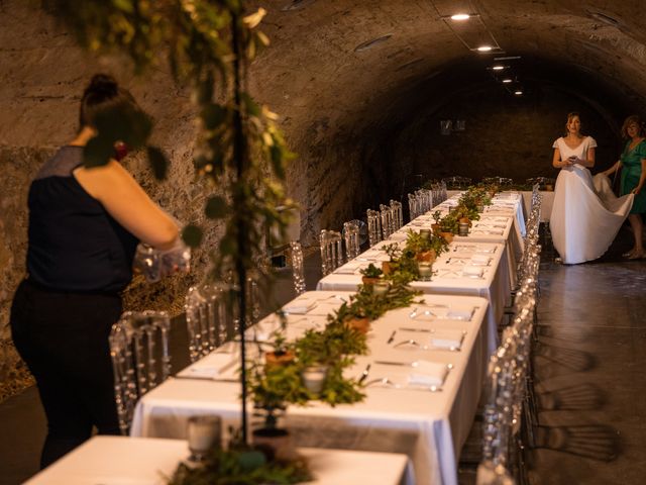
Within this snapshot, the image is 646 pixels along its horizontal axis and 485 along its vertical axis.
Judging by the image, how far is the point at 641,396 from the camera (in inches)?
226

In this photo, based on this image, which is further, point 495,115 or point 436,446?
point 495,115

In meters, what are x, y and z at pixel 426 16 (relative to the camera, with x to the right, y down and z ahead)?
(1.07, -2.33, 9.26)

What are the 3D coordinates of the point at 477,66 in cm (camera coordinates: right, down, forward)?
(269, -305, 1555)

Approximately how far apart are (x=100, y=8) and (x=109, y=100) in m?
1.50

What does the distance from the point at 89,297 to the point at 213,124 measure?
62.9 inches

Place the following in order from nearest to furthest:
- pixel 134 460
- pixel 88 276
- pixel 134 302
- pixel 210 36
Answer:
1. pixel 210 36
2. pixel 134 460
3. pixel 88 276
4. pixel 134 302

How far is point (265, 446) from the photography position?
238cm

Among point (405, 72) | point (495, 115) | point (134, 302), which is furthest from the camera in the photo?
point (495, 115)

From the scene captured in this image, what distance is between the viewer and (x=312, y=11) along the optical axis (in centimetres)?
764

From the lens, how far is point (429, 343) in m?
4.00

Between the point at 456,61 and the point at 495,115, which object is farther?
the point at 495,115

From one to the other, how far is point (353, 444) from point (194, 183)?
246 inches

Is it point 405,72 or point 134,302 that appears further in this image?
point 405,72

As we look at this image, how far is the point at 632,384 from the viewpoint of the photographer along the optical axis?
19.7 feet

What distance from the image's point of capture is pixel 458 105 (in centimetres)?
1995

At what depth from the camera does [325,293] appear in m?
5.30

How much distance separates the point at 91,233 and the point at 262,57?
17.1 ft

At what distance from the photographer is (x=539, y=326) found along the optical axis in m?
7.79

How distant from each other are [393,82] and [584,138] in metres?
3.55

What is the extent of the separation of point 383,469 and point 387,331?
1685 millimetres

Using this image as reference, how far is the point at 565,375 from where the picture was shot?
626cm

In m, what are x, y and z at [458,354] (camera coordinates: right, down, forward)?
(0.58, 0.48, 3.83)
